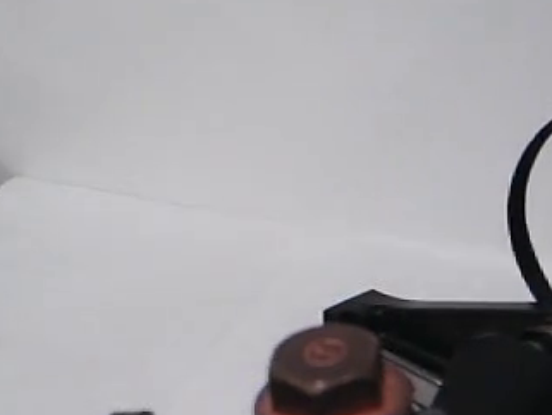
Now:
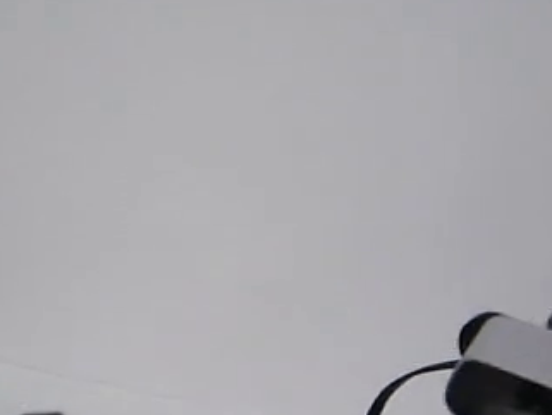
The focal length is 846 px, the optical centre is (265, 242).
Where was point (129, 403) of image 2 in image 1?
[227, 225]
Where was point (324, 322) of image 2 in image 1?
[432, 127]
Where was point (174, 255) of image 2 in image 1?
[265, 63]
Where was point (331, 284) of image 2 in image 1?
[439, 83]
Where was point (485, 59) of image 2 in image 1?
out of view
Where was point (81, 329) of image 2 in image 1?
[173, 151]
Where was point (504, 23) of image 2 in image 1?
out of view
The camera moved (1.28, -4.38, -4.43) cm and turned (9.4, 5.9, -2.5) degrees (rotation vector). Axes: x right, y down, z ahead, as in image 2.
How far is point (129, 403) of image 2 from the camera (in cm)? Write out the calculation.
Match in image 1: (227, 225)
Lens distortion: small
With the camera's turn undone = (227, 225) rotated by (-9.4, -5.9, 2.5) degrees = (136, 362)
Parallax in y = 362 - 403 = -41 px
Pixels from centre = 362 - 242 = 120 px
Depth = (focal length * move down - pixels from centre * move ahead) / parallax = (846 * (-4.38) - 120 * (-4.43)) / (-41) = (-3705.48 - (-531.6)) / (-41) = -3173.88 / (-41) = 77.4 cm
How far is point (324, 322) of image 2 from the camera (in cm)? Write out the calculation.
Match in image 1: (432, 127)
Lens distortion: small
With the camera's turn undone = (432, 127) rotated by (-9.4, -5.9, 2.5) degrees = (344, 273)
Parallax in y = 273 - 322 = -49 px
Pixels from centre = 273 - 242 = 31 px
Depth = (focal length * move down - pixels from centre * move ahead) / parallax = (846 * (-4.38) - 31 * (-4.43)) / (-49) = (-3705.48 - (-137.33)) / (-49) = -3568.15 / (-49) = 72.8 cm
